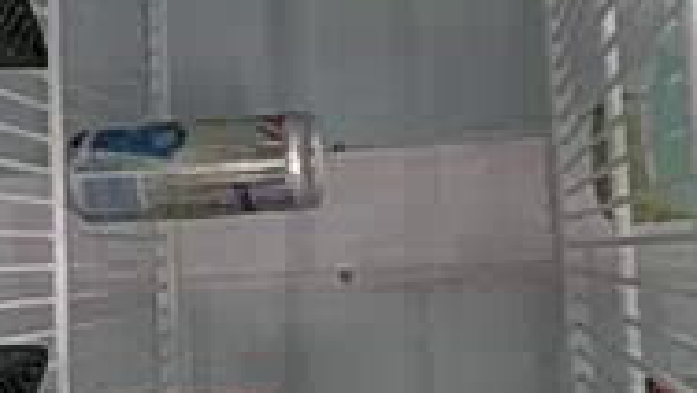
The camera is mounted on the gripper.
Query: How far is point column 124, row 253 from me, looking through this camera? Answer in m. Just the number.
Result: 0.554
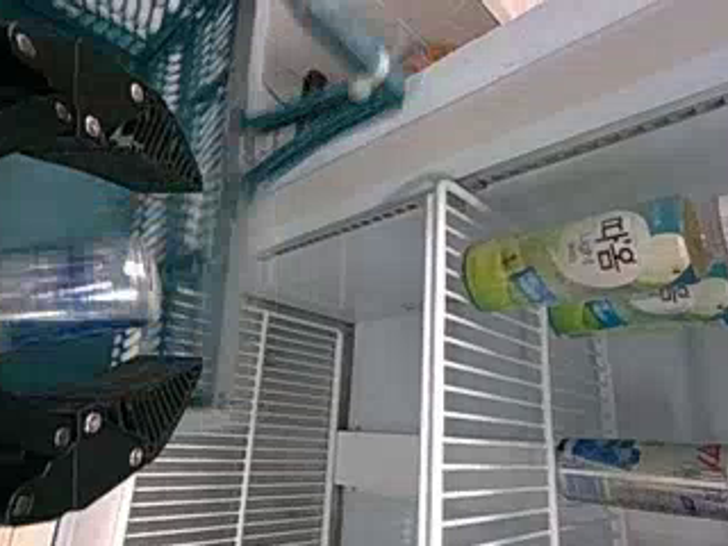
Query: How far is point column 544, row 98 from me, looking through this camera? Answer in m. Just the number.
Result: 0.293
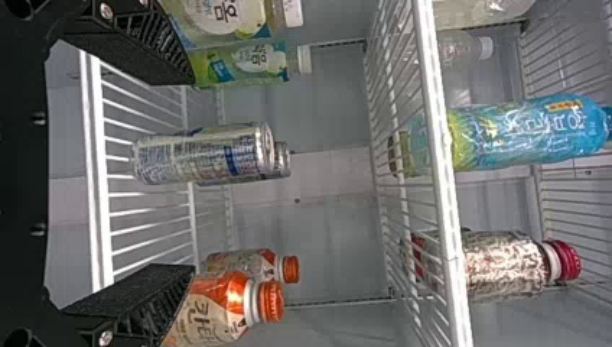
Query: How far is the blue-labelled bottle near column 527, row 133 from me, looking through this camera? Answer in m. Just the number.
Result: 0.282
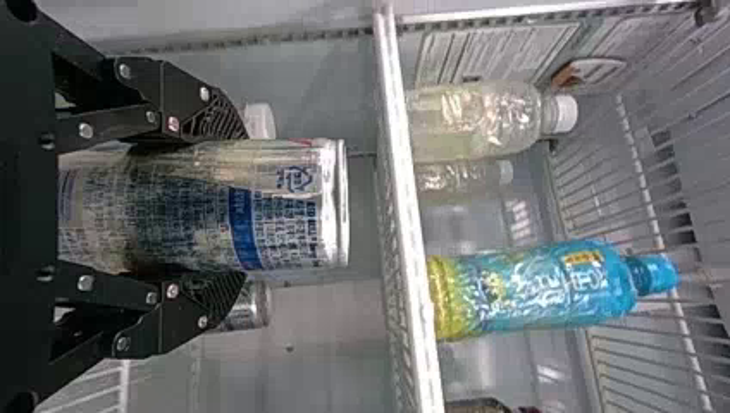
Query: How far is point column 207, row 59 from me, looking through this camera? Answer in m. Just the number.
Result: 0.328
